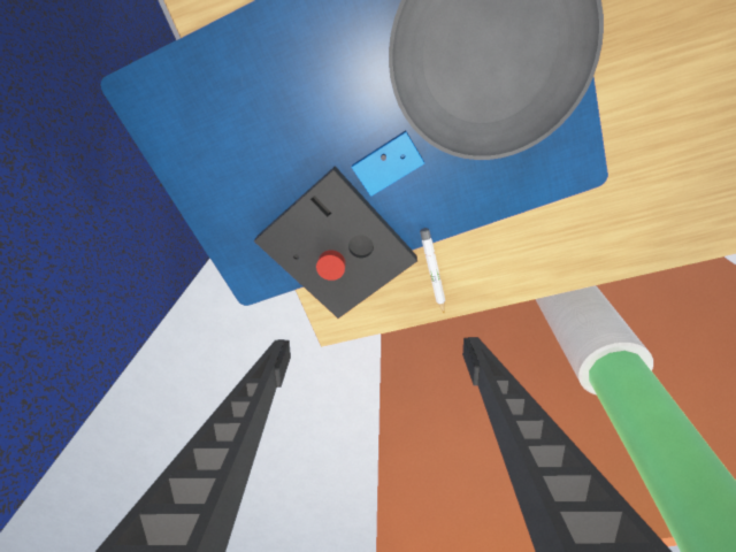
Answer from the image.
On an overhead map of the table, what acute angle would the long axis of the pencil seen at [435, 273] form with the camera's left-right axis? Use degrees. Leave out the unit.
74
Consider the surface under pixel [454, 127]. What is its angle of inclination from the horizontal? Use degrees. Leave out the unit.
22
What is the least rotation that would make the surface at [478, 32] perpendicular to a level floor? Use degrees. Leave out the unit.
90
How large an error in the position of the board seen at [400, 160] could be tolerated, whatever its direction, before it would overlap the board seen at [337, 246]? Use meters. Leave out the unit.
0.009
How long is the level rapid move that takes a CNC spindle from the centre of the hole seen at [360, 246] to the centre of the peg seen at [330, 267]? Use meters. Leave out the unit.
0.039
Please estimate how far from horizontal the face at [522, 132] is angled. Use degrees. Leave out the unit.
29
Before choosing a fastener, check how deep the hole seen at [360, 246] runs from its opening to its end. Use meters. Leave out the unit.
0.007
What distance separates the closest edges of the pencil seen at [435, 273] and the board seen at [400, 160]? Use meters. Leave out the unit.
0.064
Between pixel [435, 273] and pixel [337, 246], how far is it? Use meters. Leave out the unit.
0.117
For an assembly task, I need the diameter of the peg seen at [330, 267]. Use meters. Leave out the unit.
0.032
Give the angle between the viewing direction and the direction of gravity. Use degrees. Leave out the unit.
30
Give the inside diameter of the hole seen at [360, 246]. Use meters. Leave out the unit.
0.028
